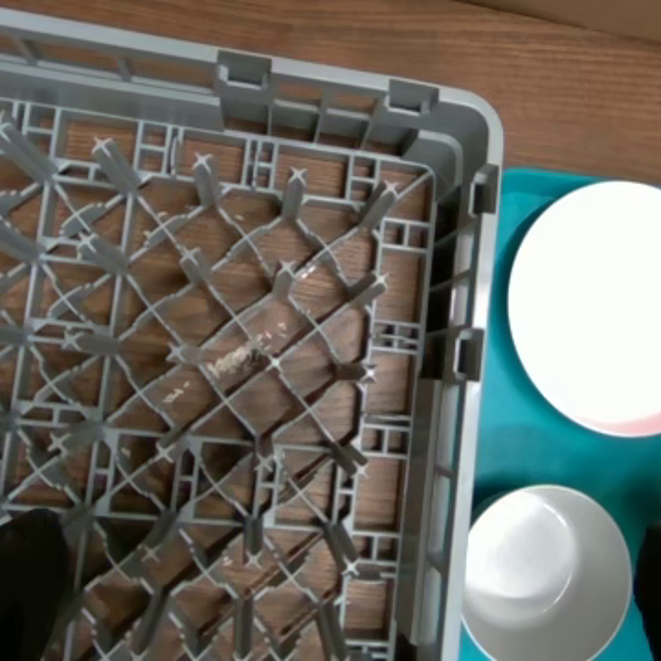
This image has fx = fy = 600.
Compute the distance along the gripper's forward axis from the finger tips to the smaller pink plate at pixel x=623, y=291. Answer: 13.7 in
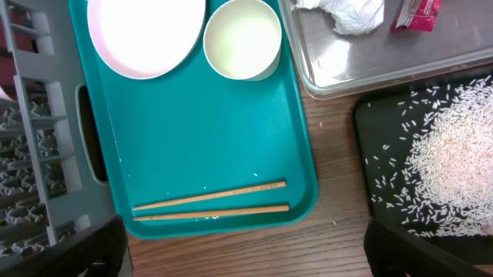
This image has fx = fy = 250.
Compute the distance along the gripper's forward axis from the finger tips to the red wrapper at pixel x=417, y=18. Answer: 7.2 in
